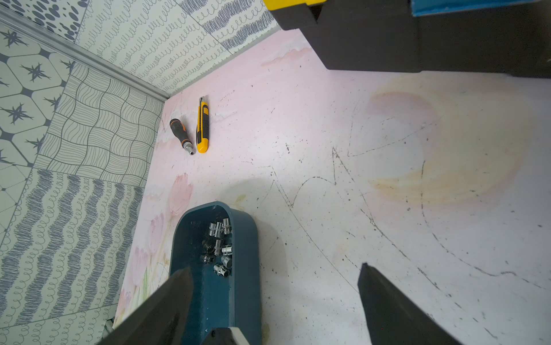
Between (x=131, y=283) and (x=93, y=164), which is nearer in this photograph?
(x=131, y=283)

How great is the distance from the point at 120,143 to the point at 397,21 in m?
0.80

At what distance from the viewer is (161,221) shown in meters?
0.54

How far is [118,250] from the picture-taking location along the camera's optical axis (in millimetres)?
639

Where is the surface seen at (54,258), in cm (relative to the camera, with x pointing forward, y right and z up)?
(52.6, -59.5, -22.9)

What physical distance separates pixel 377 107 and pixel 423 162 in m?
0.08

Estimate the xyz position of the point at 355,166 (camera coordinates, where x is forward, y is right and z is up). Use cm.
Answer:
(25.0, 10.7, 0.3)

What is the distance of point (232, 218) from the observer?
0.27 meters

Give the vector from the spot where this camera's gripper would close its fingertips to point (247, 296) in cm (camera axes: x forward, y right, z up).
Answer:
(15.9, -3.3, -10.6)

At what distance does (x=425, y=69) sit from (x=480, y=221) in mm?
159

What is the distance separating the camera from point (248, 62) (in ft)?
1.50

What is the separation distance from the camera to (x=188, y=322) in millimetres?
331

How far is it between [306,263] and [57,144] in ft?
2.41

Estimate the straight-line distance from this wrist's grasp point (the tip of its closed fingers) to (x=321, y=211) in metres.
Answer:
0.18

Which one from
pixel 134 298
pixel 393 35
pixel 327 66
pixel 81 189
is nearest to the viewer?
pixel 393 35

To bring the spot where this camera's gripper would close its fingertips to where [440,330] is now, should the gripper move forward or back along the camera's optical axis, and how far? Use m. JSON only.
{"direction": "back", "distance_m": 0.037}

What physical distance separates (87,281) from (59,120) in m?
0.45

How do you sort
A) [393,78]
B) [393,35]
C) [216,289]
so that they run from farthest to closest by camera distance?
[216,289] > [393,78] > [393,35]

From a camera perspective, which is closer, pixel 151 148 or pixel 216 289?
pixel 216 289

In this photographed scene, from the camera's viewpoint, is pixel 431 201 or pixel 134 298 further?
pixel 134 298

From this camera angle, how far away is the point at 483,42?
160 millimetres

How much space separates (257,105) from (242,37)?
0.21 meters

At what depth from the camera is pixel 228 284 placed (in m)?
0.33

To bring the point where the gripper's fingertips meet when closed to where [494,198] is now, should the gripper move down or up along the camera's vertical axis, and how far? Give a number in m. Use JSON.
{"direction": "up", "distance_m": 0.026}

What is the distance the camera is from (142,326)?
62 millimetres

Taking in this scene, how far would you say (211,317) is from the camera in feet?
1.11

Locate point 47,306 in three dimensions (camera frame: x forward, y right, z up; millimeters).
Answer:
(512, -599, -340)
